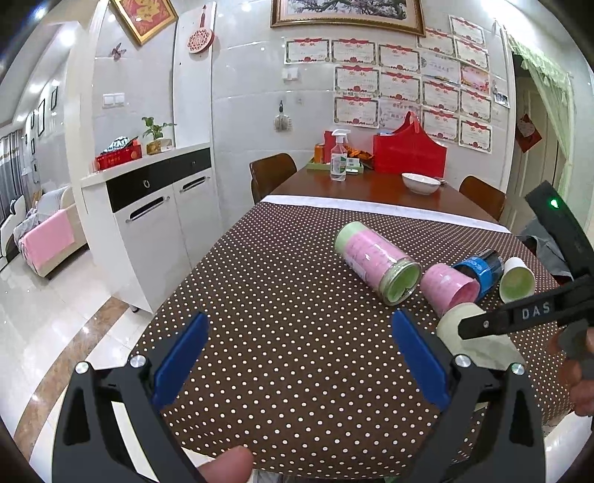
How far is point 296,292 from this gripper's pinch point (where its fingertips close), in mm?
189

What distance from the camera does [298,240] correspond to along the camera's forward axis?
0.450m

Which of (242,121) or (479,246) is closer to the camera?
(479,246)

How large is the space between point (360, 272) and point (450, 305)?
13.6cm

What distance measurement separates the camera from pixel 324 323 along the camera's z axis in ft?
0.874

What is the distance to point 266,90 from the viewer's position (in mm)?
1201

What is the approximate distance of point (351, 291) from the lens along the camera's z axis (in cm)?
31.8

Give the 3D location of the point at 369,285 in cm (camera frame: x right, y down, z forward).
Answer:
(9.7, 5.1, 29.8)

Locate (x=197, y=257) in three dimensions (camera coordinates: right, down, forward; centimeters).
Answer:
(-68.9, 5.9, 145.7)

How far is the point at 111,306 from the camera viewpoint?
1160 mm

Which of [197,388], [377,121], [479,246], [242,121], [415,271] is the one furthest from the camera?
[242,121]

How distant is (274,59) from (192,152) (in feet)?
2.646

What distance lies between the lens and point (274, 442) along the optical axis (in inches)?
5.55

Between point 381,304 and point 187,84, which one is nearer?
point 381,304

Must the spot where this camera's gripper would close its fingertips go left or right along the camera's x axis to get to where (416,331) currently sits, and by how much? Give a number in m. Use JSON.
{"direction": "right", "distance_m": 0.053}

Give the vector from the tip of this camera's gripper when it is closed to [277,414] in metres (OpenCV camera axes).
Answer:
(-0.019, 0.114, 0.034)

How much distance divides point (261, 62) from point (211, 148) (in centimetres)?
70.9

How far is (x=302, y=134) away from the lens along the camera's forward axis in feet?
4.295

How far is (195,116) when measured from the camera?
1335 mm

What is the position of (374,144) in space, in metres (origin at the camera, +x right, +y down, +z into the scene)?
(0.426, -0.584, 1.136)

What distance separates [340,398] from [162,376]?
17.6 centimetres

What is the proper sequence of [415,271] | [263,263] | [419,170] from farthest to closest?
[419,170]
[263,263]
[415,271]

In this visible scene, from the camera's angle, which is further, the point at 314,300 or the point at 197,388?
the point at 314,300

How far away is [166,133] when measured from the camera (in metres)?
1.322

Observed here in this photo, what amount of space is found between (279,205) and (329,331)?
437mm

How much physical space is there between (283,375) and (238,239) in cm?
30.2

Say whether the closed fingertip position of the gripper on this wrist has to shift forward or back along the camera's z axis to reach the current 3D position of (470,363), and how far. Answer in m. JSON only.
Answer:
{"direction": "back", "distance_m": 0.072}
